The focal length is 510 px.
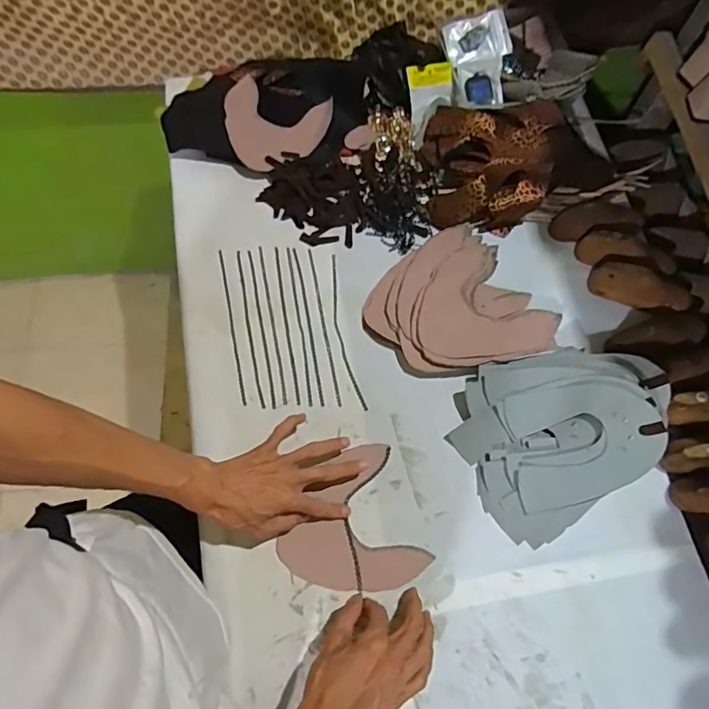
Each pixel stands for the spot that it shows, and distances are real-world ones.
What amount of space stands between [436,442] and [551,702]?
30.2cm

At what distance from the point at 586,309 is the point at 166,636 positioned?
0.645 m

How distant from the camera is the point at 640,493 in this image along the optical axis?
0.626 meters

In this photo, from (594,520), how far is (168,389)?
3.895 feet

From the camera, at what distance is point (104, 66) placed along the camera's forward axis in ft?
3.137

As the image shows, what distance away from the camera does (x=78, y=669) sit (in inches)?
11.14

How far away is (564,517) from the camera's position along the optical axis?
1.911ft

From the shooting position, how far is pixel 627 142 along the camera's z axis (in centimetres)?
84.1

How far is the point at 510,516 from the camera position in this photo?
596 mm

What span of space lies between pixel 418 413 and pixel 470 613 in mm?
239

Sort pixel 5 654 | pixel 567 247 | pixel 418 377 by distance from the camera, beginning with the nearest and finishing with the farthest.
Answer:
1. pixel 5 654
2. pixel 418 377
3. pixel 567 247

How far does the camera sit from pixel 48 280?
63.82 inches

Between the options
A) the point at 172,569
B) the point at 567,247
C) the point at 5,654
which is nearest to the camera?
the point at 5,654

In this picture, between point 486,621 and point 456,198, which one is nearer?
point 486,621

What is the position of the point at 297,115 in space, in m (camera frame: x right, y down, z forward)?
(-0.091, -0.383, 0.815)

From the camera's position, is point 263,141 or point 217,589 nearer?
point 217,589

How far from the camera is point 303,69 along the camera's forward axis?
84.1 centimetres

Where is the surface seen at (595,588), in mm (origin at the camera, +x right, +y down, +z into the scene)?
(280, 273, 590)

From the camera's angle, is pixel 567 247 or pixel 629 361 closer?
pixel 629 361

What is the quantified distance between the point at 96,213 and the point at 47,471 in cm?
120.8

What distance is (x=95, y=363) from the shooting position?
1635 mm

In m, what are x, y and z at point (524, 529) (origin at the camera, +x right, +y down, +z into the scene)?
(0.200, 0.205, 0.595)

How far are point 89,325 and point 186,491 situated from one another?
1.358 metres
